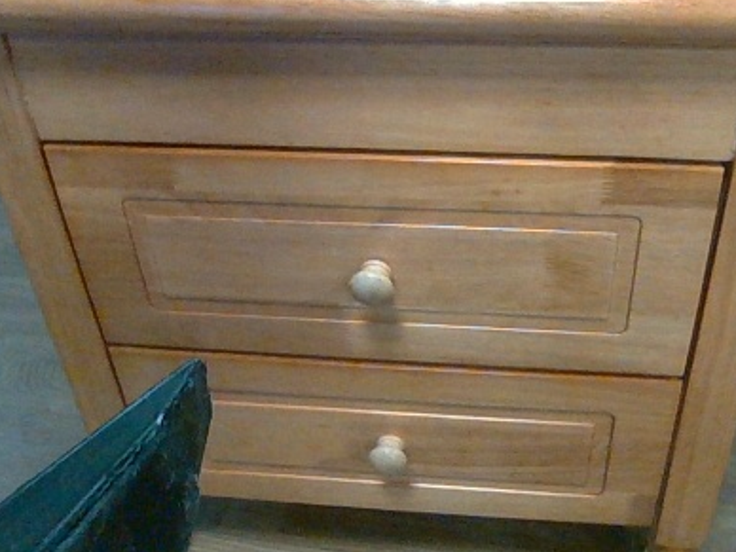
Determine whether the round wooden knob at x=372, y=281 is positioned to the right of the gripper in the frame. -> no
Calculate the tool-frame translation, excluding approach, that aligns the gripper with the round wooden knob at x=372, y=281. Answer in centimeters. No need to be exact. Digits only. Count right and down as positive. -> [-5, 18]
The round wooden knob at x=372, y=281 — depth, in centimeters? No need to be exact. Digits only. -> 43
